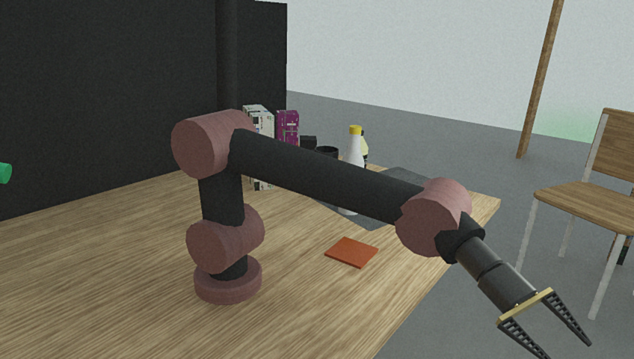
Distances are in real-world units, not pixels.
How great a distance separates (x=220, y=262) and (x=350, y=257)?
0.968ft

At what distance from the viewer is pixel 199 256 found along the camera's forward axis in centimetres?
67.8

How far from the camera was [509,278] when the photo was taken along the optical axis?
1.674 feet

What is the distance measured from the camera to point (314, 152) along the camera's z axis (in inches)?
24.46

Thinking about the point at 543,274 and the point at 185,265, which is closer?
the point at 185,265

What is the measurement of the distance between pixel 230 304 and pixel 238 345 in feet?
0.31

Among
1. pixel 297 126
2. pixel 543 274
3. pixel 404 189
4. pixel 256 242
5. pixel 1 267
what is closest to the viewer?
pixel 404 189

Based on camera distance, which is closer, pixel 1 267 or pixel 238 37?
pixel 1 267

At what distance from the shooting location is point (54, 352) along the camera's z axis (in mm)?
578

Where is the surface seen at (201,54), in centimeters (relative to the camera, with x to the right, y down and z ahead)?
(-36.4, -39.5, 123.7)

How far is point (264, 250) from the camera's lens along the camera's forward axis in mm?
856

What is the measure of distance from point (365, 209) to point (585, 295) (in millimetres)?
1873

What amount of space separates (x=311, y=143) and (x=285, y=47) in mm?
397

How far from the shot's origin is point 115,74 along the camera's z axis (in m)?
1.05

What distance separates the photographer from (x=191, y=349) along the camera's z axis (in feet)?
1.95

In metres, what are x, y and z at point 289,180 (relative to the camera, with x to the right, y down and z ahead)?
(-0.042, 0.002, 0.605)

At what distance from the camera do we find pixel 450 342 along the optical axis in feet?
5.23
